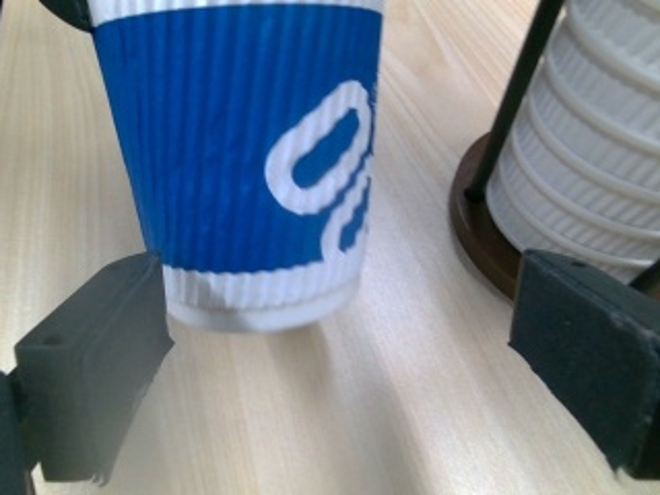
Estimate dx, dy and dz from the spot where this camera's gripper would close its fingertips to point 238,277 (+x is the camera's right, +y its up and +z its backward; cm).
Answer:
(-2.1, 0.2, 1.6)

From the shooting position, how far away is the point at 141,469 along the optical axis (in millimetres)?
140

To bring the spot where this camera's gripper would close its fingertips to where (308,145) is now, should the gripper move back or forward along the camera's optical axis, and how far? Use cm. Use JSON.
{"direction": "back", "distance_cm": 2.4}

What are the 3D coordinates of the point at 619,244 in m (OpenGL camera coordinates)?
(0.090, 0.001, -0.145)

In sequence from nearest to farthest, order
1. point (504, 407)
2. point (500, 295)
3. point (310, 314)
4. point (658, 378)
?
point (658, 378) < point (310, 314) < point (504, 407) < point (500, 295)

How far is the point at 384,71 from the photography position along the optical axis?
0.253 meters

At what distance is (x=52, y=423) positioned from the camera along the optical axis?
0.058 meters

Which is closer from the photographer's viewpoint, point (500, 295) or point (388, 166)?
point (500, 295)

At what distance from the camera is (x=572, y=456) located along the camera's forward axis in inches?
5.73

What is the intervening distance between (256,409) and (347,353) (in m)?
0.037

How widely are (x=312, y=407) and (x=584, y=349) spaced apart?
0.318 feet

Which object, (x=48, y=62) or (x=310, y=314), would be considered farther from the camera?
(x=48, y=62)

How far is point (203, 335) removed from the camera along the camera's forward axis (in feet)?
0.541

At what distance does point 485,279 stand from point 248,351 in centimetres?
9.6

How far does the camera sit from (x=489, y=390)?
0.513 feet

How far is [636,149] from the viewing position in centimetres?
12.2

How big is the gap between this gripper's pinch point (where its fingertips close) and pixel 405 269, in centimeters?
7.5

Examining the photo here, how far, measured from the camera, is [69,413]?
0.190ft

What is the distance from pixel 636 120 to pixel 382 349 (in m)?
0.101

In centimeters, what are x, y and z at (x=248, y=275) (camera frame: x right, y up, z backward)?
(-1.8, -0.6, -9.6)

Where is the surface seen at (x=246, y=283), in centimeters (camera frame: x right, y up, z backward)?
(-1.8, -0.8, -9.7)

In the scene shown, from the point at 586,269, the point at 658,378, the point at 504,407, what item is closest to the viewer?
the point at 658,378

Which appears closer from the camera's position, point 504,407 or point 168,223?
point 168,223

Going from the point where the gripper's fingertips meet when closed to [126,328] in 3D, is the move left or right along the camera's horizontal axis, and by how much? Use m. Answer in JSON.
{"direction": "left", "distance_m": 0.034}

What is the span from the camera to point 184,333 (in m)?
0.166

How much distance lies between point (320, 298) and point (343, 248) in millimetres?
13
